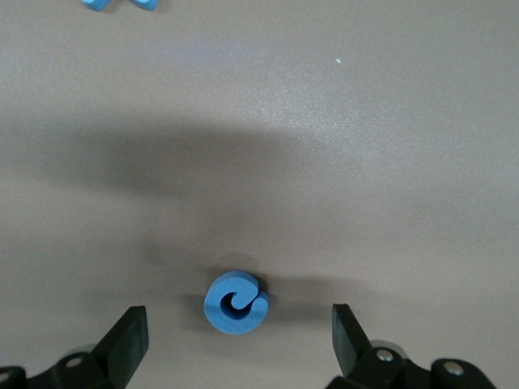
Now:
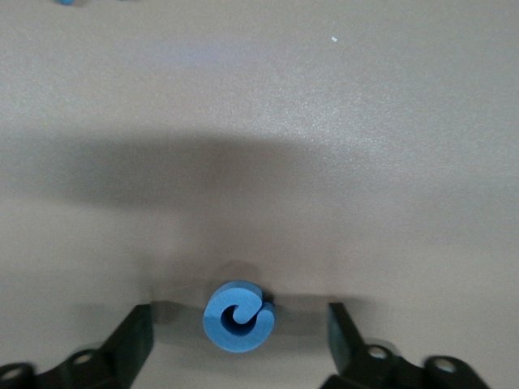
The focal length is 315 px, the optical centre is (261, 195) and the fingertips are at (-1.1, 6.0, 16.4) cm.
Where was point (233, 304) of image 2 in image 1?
[232, 291]
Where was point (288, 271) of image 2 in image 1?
[283, 265]
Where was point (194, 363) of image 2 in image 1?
[192, 342]
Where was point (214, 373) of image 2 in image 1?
[210, 351]
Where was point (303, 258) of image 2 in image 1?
[297, 254]
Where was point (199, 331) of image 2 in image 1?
[199, 313]
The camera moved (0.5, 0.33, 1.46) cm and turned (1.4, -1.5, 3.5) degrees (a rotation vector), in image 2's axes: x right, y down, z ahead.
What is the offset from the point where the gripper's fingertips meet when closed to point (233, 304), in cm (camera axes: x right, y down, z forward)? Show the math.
In image 1: (232, 291)
Lens distortion: small
Without the rotation = (232, 291) rotated by (-1.4, 1.5, -3.5) degrees = (246, 301)
Parallax in x = 246 − 233 = 13 px
Pixels from centre = 246 − 261 = -15 px
Depth = (focal length × move right − pixels from centre × move ahead) / parallax = (315 × 0.5 − (-15) × 1.46) / 13 = (157.5 − (-21.9)) / 13 = 179.4 / 13 = 13.8 cm
Right of the camera = (x − centre x) × depth / focal length = (233 − 261) × 13.8 / 315 = -1.2 cm
Down from the camera = (y − centre y) × depth / focal length = (304 − 195) × 13.8 / 315 = 4.8 cm
From the fingertips = (right, down, depth) − fingertips = (-1.2, 4.8, 13.8) − (-1.1, 6.0, 16.4) = (-0.1, -1.2, -2.6) cm
Between the fingers? maybe
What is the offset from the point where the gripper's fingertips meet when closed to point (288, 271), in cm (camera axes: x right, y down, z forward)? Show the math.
In image 1: (283, 265)
Lens distortion: small
Without the rotation = (283, 265) rotated by (-1.4, 1.5, -3.5) degrees = (296, 272)
Parallax in x = 296 − 288 = 8 px, too small to triangulate
Depth by eye ≈ 14.6 cm
Right of the camera = (x − centre x) × depth / focal length = (288 − 261) × 14.6 / 315 = 1.3 cm
Down from the camera = (y − centre y) × depth / focal length = (271 − 195) × 14.6 / 315 = 3.5 cm
From the fingertips = (right, down, depth) − fingertips = (1.3, 3.5, 14.6) − (-1.1, 6.0, 16.4) = (2.4, -2.5, -1.8) cm
Between the fingers? no
